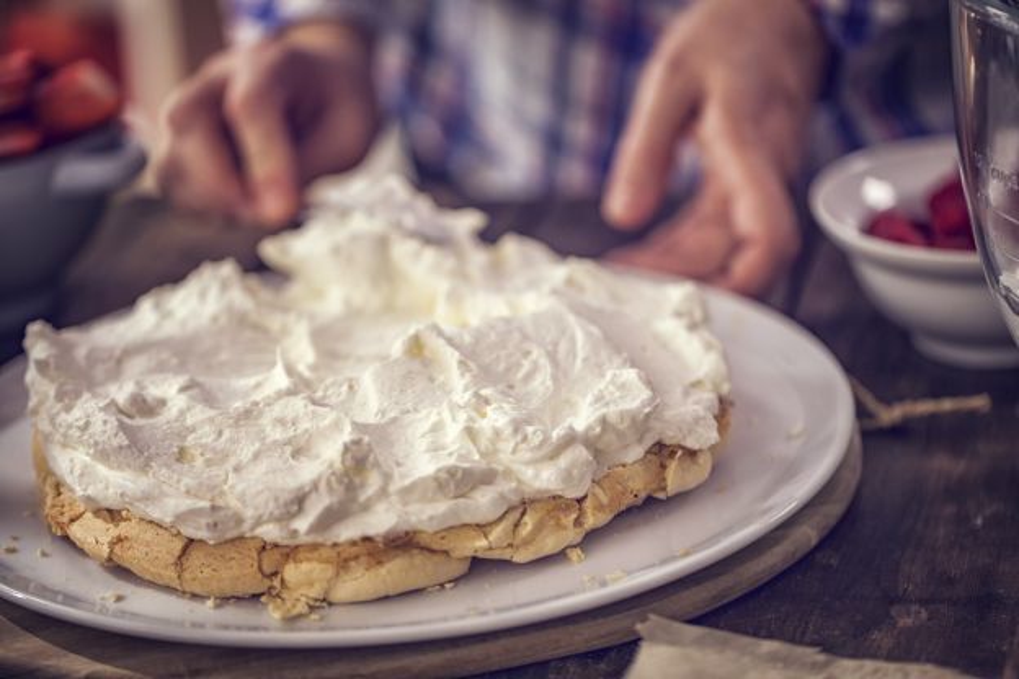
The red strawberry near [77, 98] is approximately 1.2 inches in width.
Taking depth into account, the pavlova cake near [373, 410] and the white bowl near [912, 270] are 9.6 inches apart.
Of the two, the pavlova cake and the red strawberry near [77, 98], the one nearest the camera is the pavlova cake.
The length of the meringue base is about 8.7 inches.
